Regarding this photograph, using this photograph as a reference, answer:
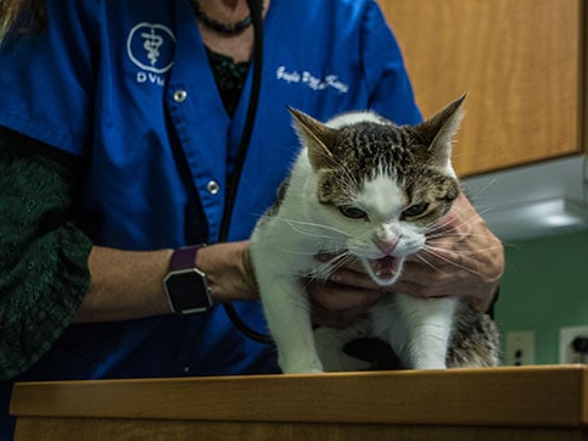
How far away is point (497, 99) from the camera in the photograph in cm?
153

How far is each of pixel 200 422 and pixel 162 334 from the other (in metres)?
0.38

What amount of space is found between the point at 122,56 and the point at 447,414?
66 cm

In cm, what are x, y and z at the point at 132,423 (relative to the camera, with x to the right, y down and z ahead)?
(-13, 16, 69)

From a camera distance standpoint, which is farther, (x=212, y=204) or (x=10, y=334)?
(x=212, y=204)

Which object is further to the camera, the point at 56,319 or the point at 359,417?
the point at 56,319

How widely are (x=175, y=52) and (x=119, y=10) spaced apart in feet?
0.27

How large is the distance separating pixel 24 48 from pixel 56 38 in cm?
4

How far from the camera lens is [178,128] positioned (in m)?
1.03

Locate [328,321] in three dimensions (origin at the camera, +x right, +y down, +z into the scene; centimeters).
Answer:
(4, 11, 95)

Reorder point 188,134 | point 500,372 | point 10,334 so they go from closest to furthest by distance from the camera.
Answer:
point 500,372 → point 10,334 → point 188,134

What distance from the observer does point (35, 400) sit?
30.5 inches

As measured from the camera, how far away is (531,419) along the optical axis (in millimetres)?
482

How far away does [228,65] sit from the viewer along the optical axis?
110 cm

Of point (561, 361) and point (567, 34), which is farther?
point (561, 361)

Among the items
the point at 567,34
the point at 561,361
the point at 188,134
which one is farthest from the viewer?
the point at 561,361

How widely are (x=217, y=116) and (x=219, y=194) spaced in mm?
101

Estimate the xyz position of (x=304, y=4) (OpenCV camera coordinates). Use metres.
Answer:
(0.01, -0.29, 1.16)

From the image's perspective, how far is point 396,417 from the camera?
54 cm

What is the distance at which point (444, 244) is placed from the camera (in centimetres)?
87

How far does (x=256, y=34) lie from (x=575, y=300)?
1.04 meters

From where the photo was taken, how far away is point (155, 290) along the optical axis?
3.04ft

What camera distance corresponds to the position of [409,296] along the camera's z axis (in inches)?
35.0
